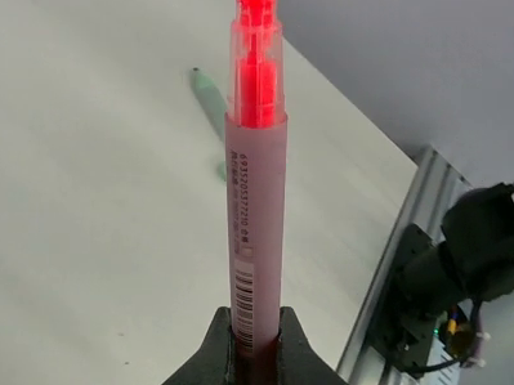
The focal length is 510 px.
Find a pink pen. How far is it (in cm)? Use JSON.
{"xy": [257, 119], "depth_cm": 8.3}
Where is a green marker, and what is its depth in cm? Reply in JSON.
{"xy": [210, 98], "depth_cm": 51.3}
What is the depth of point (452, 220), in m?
0.466
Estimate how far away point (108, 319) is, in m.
0.346
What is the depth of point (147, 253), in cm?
39.0
